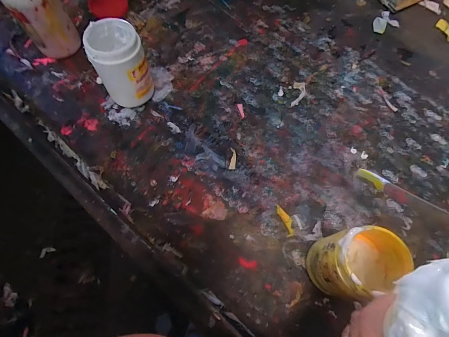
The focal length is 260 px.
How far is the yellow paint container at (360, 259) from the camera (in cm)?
39.2
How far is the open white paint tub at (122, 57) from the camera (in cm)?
51.7
